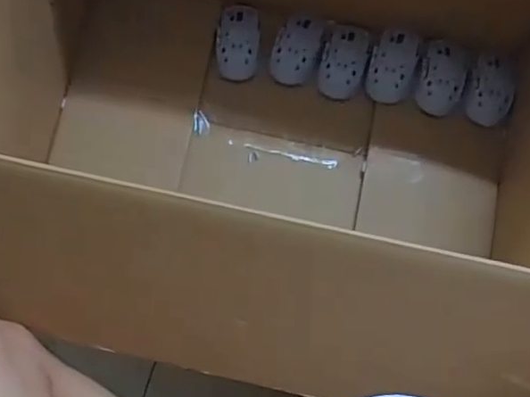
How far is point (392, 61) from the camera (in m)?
0.760
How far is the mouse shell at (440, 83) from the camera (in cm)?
77.8
